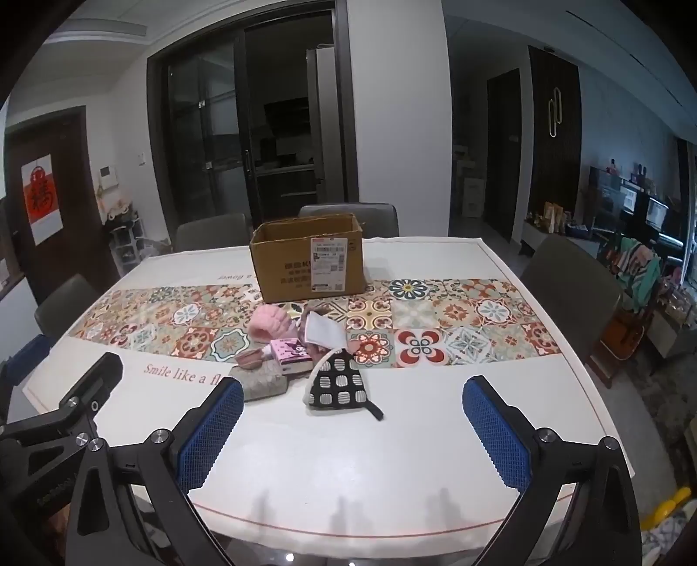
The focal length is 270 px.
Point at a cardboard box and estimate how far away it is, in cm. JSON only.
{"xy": [310, 256], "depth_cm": 54.0}
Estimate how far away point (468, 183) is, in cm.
323.4
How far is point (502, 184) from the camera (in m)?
2.73
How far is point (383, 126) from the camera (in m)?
1.34
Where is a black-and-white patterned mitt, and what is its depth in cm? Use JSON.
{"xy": [335, 382], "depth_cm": 35.8}
